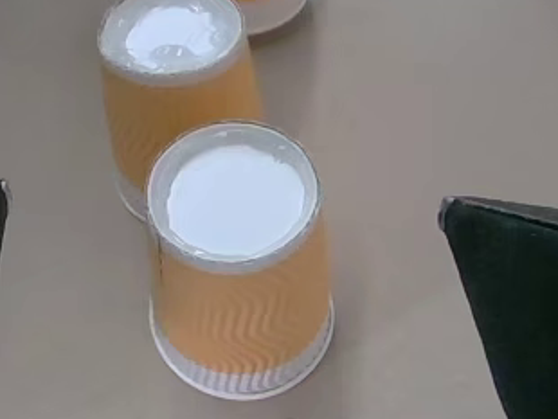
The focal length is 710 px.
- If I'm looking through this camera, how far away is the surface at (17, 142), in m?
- About 0.337 metres.
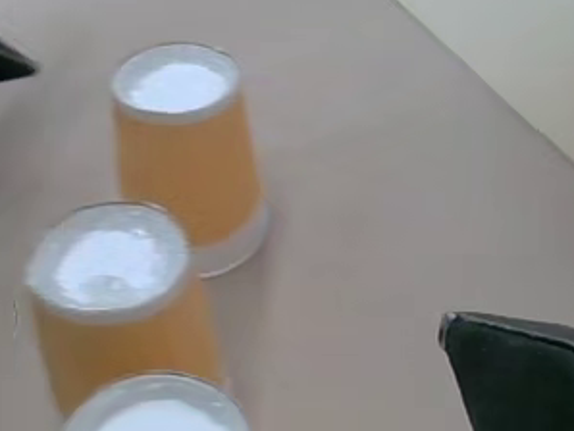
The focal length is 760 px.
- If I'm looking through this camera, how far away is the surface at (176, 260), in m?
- About 0.243 metres.
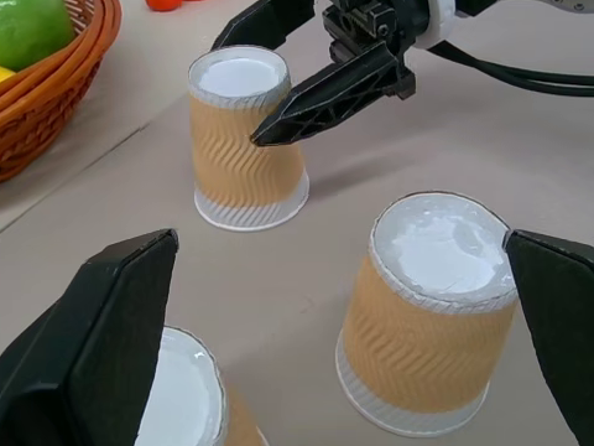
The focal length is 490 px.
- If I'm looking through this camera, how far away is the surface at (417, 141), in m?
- About 0.339 metres.
